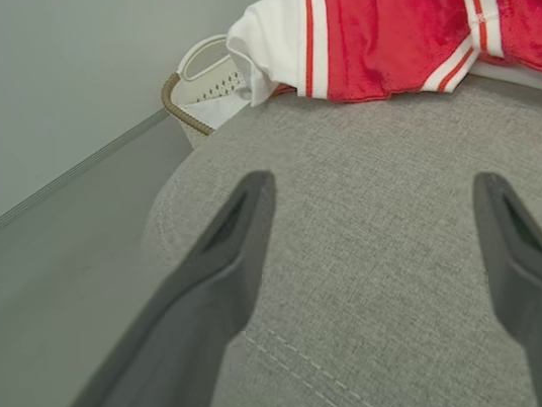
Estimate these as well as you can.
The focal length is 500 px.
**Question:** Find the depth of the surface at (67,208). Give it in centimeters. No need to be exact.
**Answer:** approximately 77 cm

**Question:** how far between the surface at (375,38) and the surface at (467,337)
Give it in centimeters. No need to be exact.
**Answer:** approximately 17 cm

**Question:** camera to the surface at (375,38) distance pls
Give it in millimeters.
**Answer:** approximately 262 mm

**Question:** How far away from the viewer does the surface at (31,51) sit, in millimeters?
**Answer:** approximately 615 mm

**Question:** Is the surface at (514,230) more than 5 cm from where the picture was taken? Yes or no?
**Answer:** yes

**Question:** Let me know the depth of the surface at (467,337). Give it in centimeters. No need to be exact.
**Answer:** approximately 17 cm

